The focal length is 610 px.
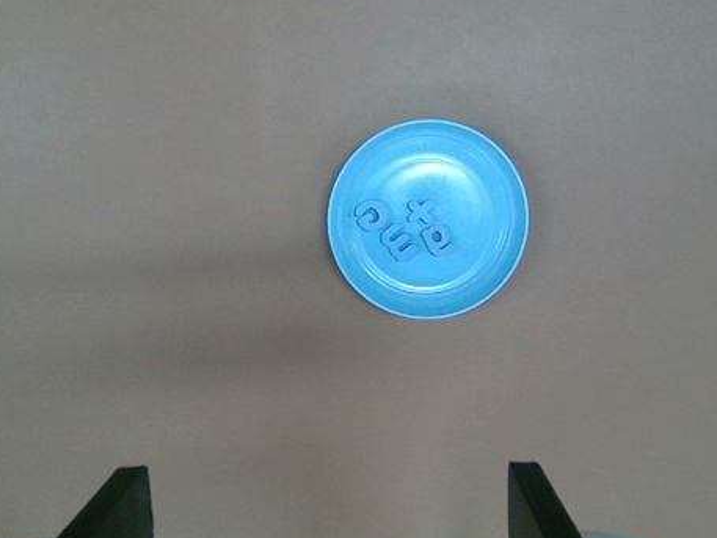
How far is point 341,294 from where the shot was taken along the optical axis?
25.03 inches

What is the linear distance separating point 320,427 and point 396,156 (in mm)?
302

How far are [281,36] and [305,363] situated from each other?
33.4cm

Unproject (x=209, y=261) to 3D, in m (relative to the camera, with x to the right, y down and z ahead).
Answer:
(-0.155, -0.008, 0.634)

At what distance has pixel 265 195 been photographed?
619 millimetres

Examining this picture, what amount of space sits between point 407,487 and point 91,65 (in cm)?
55.2

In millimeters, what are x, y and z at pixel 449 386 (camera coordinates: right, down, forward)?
(97, 126, 650)

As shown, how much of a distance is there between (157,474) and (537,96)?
57.3cm

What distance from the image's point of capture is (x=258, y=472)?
0.68m

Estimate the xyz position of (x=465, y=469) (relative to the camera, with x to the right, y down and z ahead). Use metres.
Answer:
(0.117, 0.220, 0.669)

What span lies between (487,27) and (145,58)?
33.7 cm

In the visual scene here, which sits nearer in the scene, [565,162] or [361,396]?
[565,162]

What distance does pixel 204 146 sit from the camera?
61.2cm

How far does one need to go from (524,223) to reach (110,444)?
0.51 meters

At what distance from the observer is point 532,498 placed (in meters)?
0.13

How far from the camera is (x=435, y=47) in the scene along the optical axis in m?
0.58

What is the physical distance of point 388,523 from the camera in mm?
685

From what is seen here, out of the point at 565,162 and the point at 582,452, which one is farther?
the point at 582,452

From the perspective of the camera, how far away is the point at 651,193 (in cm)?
60.2

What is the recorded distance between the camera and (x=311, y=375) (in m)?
0.65
